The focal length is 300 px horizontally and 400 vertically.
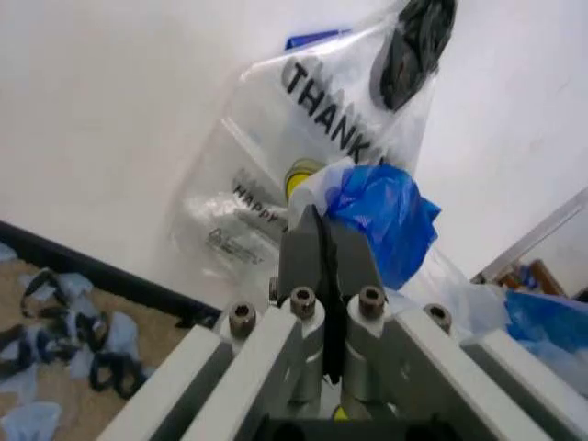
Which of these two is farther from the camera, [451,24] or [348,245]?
[451,24]

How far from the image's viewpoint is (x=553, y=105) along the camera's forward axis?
478mm

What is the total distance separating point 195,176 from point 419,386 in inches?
14.98

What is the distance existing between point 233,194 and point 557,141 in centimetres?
56.3

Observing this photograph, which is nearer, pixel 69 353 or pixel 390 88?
pixel 390 88

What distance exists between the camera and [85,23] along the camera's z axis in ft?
1.072

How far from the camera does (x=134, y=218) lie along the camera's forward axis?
47.1 cm

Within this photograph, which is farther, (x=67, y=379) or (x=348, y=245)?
(x=67, y=379)

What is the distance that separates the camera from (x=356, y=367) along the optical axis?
8.8cm

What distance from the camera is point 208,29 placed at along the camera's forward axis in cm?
34.8

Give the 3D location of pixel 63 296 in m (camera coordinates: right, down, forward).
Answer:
(-0.372, 0.092, 0.479)

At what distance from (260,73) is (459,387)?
0.353m

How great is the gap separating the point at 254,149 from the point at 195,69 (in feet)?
0.336

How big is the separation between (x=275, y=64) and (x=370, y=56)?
0.117 m

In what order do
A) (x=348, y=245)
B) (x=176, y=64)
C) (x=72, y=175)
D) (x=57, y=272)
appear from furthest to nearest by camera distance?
1. (x=57, y=272)
2. (x=72, y=175)
3. (x=176, y=64)
4. (x=348, y=245)

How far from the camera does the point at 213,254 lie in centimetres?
44.3

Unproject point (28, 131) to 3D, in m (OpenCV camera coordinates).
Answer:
(-0.339, -0.086, 0.379)

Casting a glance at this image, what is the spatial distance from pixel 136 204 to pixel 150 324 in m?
0.199

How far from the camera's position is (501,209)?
1.959 feet

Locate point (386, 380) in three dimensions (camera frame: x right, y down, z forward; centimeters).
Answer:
(2.6, 3.3, 8.1)

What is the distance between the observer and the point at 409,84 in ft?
1.214

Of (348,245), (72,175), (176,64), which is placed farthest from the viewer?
(72,175)

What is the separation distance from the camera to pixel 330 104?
376 millimetres
